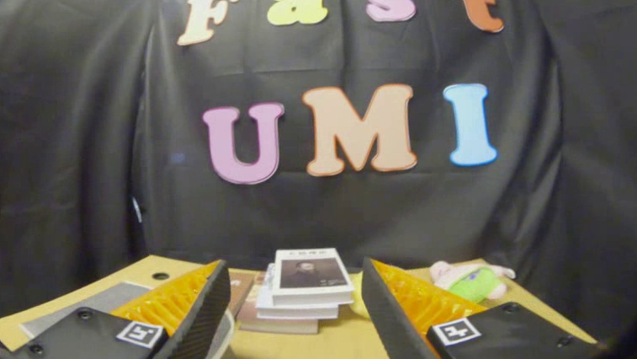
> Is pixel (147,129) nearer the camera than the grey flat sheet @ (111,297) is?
no
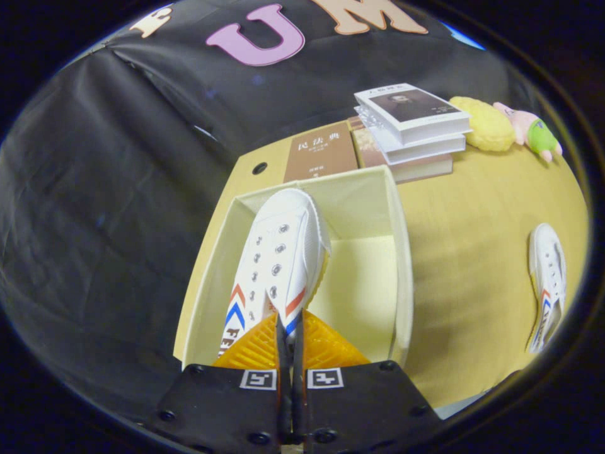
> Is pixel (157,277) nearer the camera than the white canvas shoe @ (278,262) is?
no
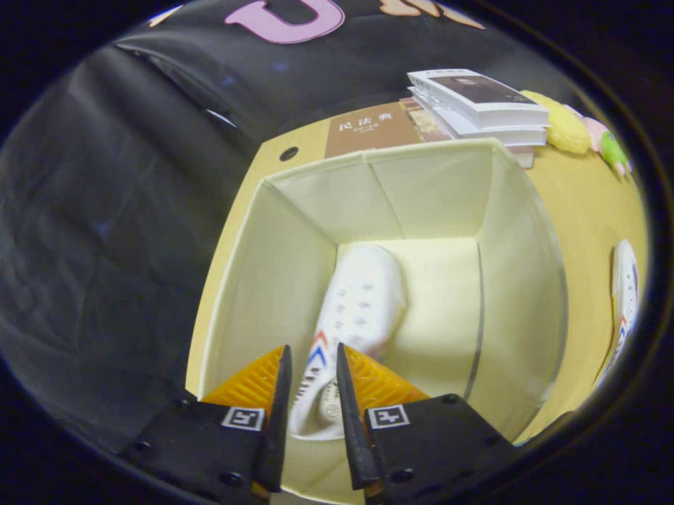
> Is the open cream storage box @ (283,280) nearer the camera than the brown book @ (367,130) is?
yes
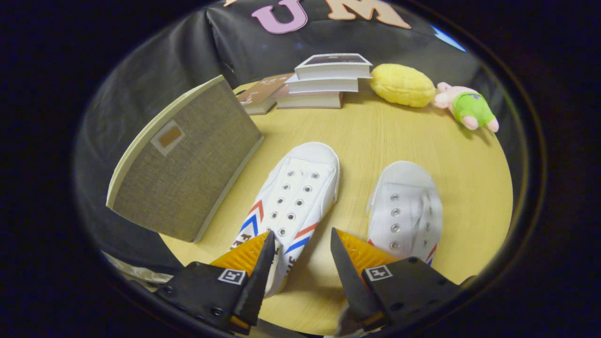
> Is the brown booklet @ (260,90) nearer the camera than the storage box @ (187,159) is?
no
